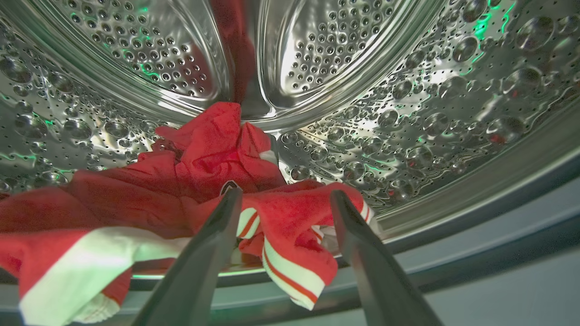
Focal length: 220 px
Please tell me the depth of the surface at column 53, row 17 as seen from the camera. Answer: Roughly 22.6 centimetres from the viewpoint.
